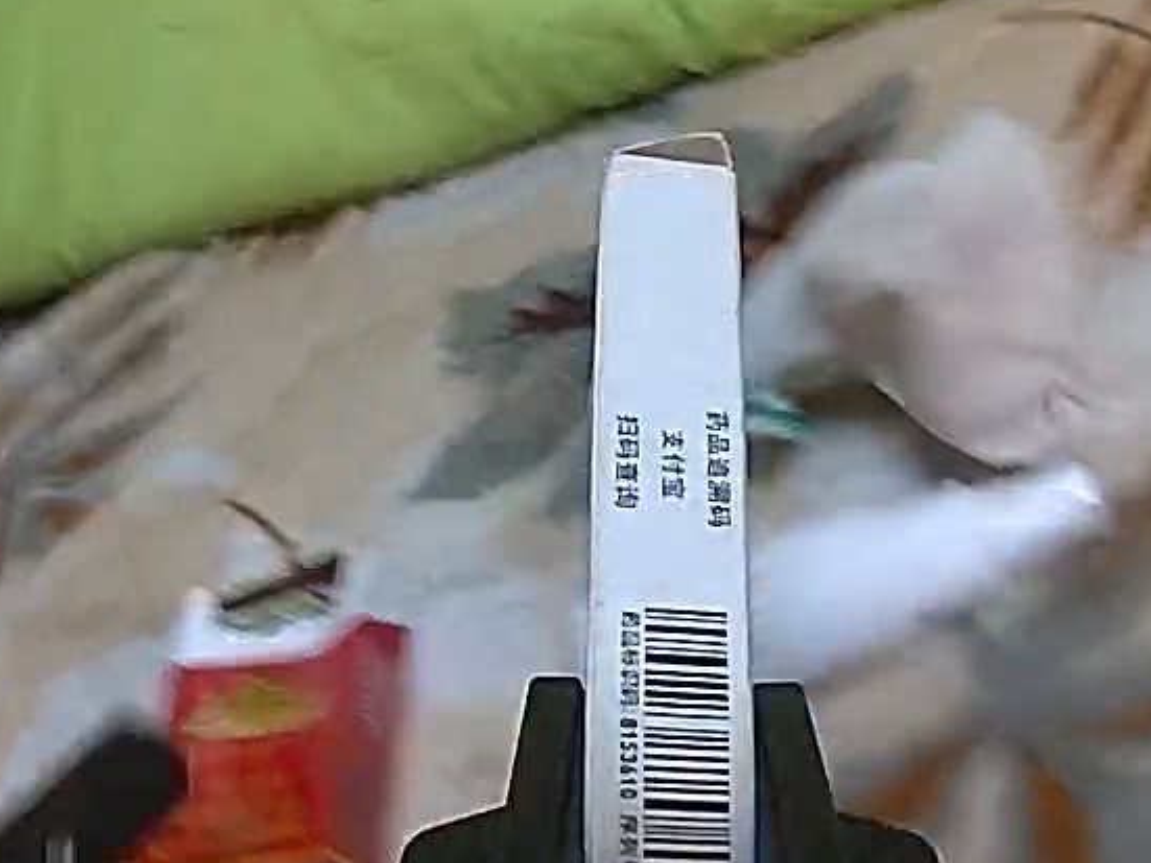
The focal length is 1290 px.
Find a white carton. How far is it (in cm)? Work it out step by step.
Position in the image: (667, 615)
Endpoints: (583, 774), (754, 778)
Span in pixels = √((754 − 583)² + (778 − 774)²) = 171 px
True span ≈ 1.3 cm
Distance from the camera = focal length × true span / span in pixels = 1290 × 1.3 / 171 = 9.8 cm
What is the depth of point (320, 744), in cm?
25.4
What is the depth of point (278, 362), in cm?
40.4
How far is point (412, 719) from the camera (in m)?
0.28
